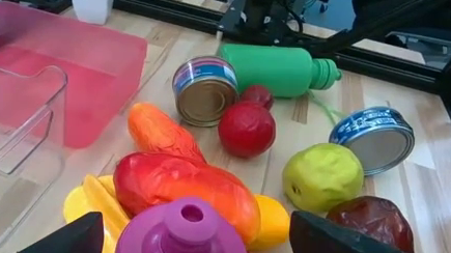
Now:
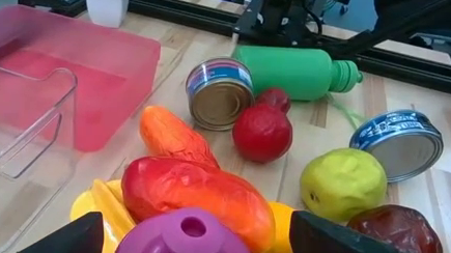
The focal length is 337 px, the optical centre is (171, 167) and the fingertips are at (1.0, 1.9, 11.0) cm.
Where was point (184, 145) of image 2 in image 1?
[172, 141]
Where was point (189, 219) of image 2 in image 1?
[187, 206]
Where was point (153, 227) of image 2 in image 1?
[154, 216]
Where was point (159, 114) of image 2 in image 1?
[147, 111]
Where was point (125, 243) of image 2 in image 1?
[128, 231]
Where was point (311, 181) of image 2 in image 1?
[293, 175]
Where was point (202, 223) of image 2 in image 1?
[200, 210]
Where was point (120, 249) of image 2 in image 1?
[124, 236]
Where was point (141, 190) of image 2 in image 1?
[133, 184]
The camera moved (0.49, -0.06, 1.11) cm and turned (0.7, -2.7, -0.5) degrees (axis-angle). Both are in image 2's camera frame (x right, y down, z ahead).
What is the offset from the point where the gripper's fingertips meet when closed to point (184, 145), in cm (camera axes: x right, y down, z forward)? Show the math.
In image 1: (172, 141)
Lens distortion: small
With the camera's turn undone = (172, 141) rotated by (-0.7, 2.7, 0.5) degrees = (188, 145)
Parallax in x = 188 − 184 = 4 px, too small to triangulate
Estimated depth ≈ 33.5 cm
Right of the camera = (x − centre x) × depth ÷ focal length = (184 − 171) × 33.5 ÷ 337 = 1.3 cm
Down from the camera = (y − centre y) × depth ÷ focal length = (145 − 167) × 33.5 ÷ 337 = -2.2 cm
From the fingertips = (right, down, depth) − fingertips = (1.3, -2.2, 33.5) − (1.0, 1.9, 11.0) = (0.3, -4.1, 22.5) cm
If I closed now, would that point be between the fingertips? no
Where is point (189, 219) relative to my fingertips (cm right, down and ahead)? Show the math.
In image 1: (187, 206)
Lens distortion: small
With the camera's turn undone = (187, 206) rotated by (-0.7, 2.7, 0.5) degrees = (203, 211)
Parallax in x = 203 − 189 = 14 px
Pixels from centre = 203 − 171 = 32 px
Depth = (focal length × move right − pixels from centre × move ahead) ÷ parallax = (337 × 0.49 − 32 × 1.11) ÷ 14 = (165.13 − 35.52) ÷ 14 = 129.61 ÷ 14 = 9.3 cm
Right of the camera = (x − centre x) × depth ÷ focal length = (189 − 171) × 9.3 ÷ 337 = 0.5 cm
Down from the camera = (y − centre y) × depth ÷ focal length = (219 − 167) × 9.3 ÷ 337 = 1.4 cm
From the fingertips = (right, down, depth) − fingertips = (0.5, 1.4, 9.3) − (1.0, 1.9, 11.0) = (-0.5, -0.5, -1.7) cm
If I closed now, would that point be between the fingertips? maybe
